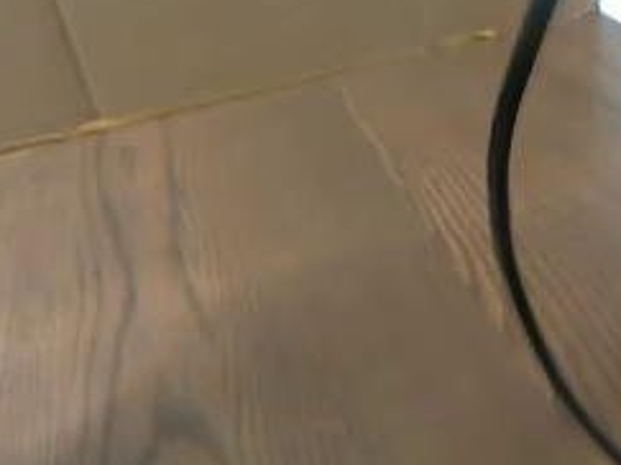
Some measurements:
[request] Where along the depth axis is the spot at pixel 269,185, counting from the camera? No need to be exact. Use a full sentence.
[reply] In this image, the depth of the spot at pixel 269,185 is roughly 77 cm.
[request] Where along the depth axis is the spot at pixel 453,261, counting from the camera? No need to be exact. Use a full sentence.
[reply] In this image, the depth of the spot at pixel 453,261 is roughly 61 cm.
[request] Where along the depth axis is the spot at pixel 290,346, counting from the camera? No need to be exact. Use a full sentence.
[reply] In this image, the depth of the spot at pixel 290,346 is roughly 57 cm.
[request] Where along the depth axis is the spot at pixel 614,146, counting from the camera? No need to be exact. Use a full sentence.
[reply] In this image, the depth of the spot at pixel 614,146 is roughly 71 cm.
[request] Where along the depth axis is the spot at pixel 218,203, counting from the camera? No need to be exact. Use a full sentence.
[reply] In this image, the depth of the spot at pixel 218,203 is roughly 76 cm.
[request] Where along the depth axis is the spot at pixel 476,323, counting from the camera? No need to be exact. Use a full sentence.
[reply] In this image, the depth of the spot at pixel 476,323 is roughly 54 cm.
